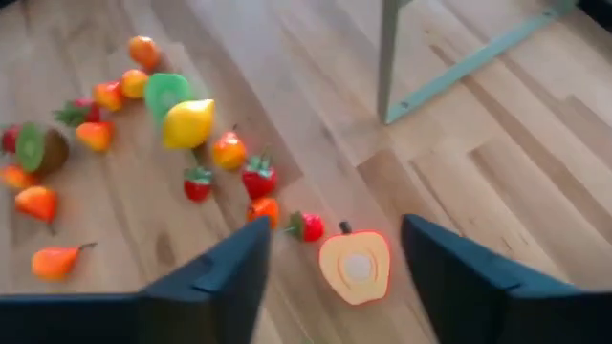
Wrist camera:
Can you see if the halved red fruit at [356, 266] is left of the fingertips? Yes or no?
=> No
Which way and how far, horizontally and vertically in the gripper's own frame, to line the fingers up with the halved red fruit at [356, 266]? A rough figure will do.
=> You'd move 2 centimeters right and 10 centimeters down.
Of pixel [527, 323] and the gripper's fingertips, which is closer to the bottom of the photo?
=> Pixel [527, 323] is nearer the bottom of the photo than the gripper's fingertips.
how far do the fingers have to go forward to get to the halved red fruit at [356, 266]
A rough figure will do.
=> Around 10 centimeters forward.
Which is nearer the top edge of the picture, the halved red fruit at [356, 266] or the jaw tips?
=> The jaw tips are closer to the top edge than the halved red fruit at [356, 266].
